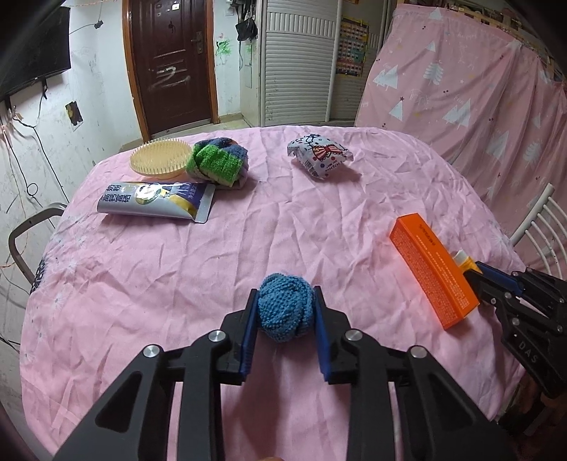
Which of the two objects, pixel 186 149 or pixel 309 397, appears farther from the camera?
pixel 186 149

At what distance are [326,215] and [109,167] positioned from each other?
0.983ft

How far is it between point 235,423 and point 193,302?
76 millimetres

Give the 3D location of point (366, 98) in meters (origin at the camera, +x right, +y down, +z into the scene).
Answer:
(0.651, -1.140, 1.368)

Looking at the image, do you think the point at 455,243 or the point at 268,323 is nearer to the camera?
the point at 268,323

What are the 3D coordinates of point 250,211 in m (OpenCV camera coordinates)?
(-0.028, -0.025, 0.177)

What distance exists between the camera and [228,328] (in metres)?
0.085

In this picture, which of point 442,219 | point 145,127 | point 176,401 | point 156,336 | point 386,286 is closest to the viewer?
point 176,401

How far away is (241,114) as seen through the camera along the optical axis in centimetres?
219.1

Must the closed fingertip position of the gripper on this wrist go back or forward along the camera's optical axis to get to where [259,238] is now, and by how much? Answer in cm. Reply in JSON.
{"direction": "forward", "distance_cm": 2.9}

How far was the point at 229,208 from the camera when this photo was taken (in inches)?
7.00

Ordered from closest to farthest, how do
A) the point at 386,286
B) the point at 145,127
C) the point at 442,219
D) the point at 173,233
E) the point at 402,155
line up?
the point at 386,286 → the point at 173,233 → the point at 442,219 → the point at 402,155 → the point at 145,127

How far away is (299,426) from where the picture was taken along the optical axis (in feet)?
0.263

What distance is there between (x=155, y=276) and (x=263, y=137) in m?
0.218

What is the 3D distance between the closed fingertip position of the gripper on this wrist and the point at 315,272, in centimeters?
2.8

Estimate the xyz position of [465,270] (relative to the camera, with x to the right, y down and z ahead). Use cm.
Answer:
(14.9, 2.4, 13.2)

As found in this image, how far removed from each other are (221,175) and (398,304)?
17.1 centimetres

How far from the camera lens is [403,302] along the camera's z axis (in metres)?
0.129

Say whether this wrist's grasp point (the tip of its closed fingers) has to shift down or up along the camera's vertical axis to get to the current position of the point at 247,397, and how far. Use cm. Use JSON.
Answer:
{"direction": "down", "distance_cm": 4.5}

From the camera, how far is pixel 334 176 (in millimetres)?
217

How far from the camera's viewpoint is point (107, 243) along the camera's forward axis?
144 millimetres

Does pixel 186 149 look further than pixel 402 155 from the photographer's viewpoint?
No

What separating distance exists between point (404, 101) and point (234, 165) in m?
1.561

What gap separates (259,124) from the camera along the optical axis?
1837mm

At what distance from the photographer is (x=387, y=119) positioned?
1289 millimetres

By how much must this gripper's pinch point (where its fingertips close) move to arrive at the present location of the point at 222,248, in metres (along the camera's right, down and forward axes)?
(-0.044, -0.030, 0.021)

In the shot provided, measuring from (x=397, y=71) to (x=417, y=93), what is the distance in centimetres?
23.9
